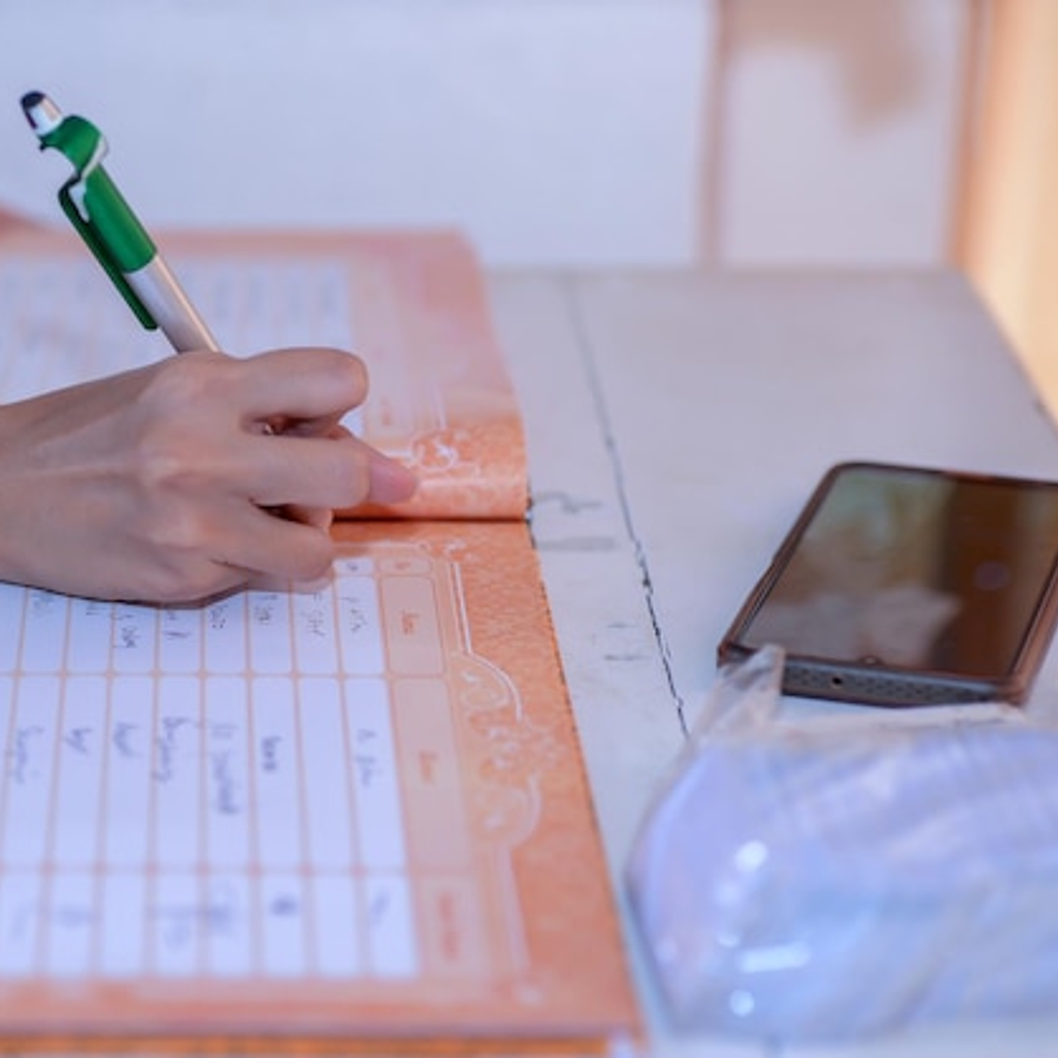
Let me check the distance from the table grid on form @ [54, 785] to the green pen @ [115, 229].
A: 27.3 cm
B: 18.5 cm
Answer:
B
